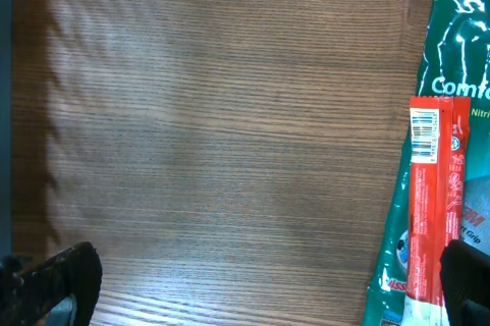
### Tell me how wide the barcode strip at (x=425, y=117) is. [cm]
Roughly 1.4cm.

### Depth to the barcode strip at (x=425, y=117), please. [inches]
Approximately 7.6in.

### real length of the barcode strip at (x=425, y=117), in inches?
I make the barcode strip at (x=425, y=117) about 1.2in.

